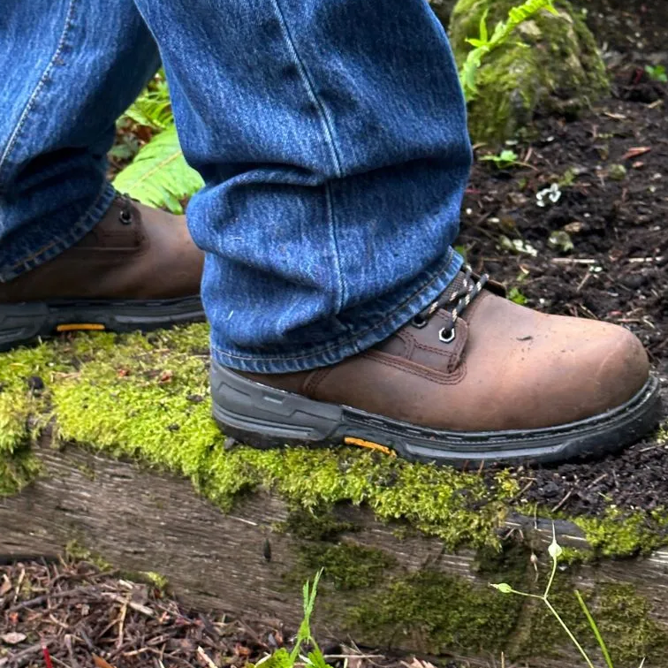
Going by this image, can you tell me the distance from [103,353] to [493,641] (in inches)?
41.6

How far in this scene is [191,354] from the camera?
7.78 feet

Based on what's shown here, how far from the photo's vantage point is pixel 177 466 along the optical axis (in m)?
2.07

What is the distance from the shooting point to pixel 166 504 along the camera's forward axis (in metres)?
2.13

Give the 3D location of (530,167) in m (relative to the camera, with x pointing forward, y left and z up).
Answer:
(2.86, -0.52, 0.44)

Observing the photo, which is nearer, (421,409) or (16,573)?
(421,409)

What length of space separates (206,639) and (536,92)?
1754 millimetres

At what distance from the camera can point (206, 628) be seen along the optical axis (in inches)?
83.7

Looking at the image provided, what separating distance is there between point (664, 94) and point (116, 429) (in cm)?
191

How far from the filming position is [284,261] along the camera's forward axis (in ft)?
5.68

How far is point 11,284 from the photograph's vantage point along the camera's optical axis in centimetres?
230

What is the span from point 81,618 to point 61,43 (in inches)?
44.2

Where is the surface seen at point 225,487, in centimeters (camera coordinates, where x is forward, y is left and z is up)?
(201, 20, -29)

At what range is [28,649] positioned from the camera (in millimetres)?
2082

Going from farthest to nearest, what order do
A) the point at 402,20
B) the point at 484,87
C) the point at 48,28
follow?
the point at 484,87, the point at 48,28, the point at 402,20

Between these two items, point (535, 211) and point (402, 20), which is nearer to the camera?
point (402, 20)

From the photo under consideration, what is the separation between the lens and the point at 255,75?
163cm

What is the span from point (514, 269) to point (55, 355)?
3.49 feet

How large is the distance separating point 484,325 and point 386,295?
0.19 m

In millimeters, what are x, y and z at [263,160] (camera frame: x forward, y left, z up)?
(1680, 108, 268)

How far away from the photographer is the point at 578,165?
9.28ft

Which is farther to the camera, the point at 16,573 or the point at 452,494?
the point at 16,573

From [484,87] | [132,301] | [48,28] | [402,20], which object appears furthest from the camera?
[484,87]
